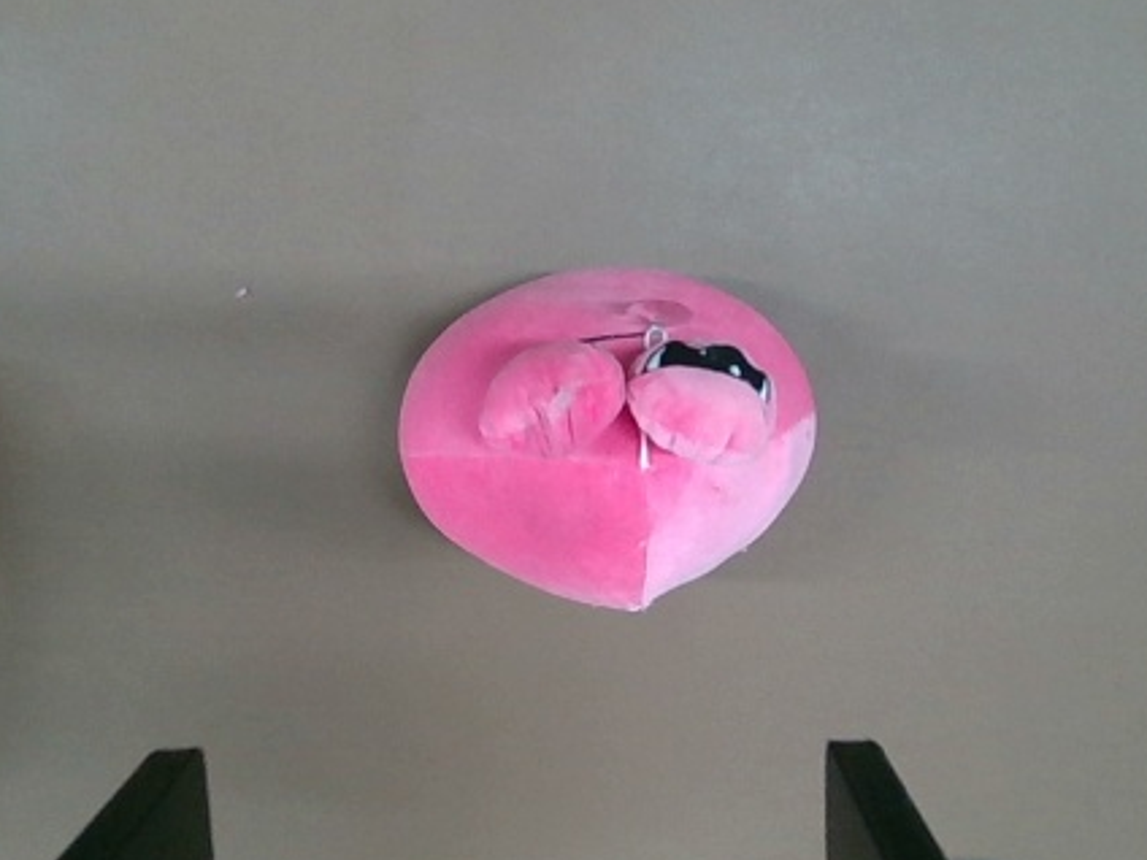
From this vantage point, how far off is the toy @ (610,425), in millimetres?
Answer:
Roughly 399 mm from the viewpoint.
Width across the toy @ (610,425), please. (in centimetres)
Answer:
Somewhere near 16.5 cm.
